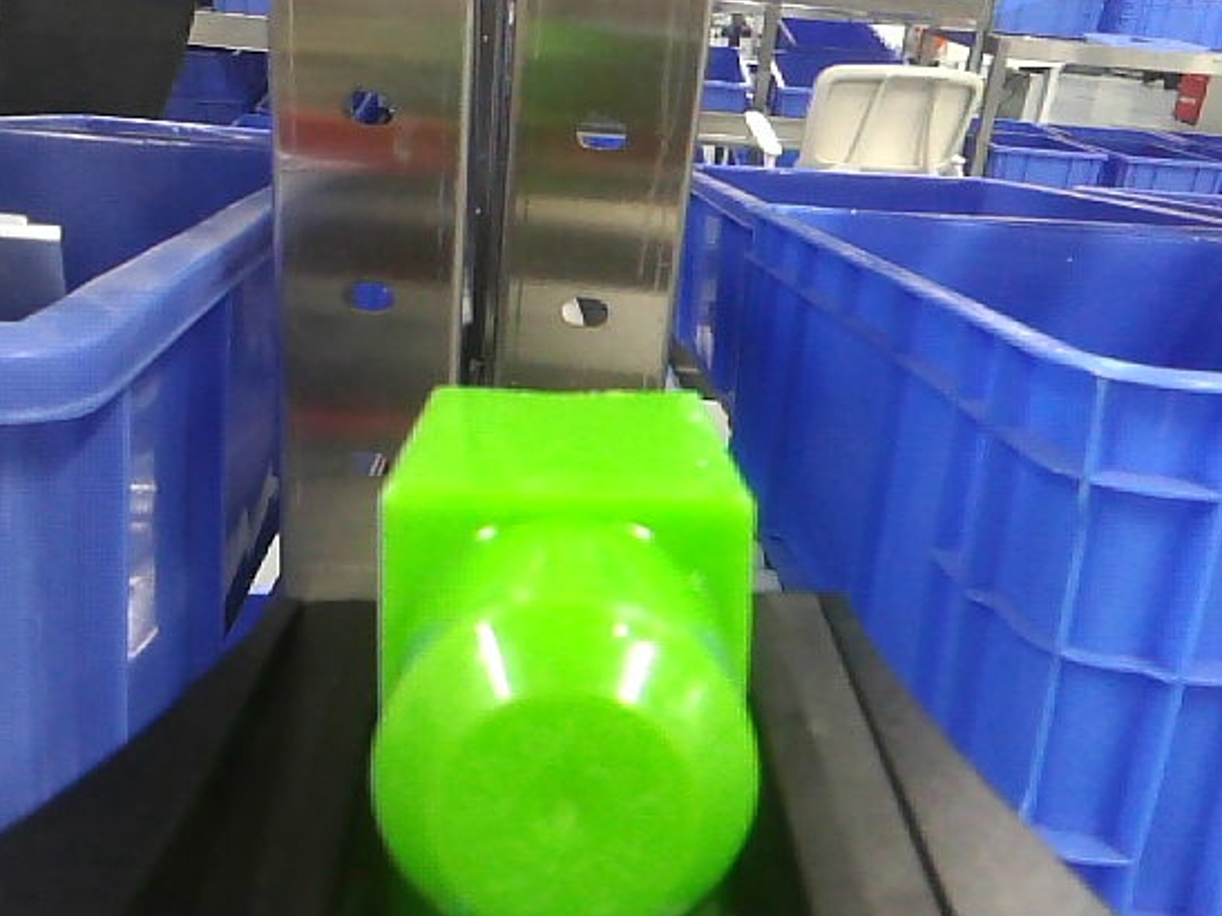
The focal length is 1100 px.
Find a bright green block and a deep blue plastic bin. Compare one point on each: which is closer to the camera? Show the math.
Bright green block: pixel (568, 762), depth ≈ 7.7 cm
Deep blue plastic bin: pixel (1008, 425), depth ≈ 30.4 cm
Depths: 7.7 < 30.4
Closer to the camera: bright green block
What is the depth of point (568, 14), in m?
0.26
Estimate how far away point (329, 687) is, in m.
0.10
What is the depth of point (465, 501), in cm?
9.0
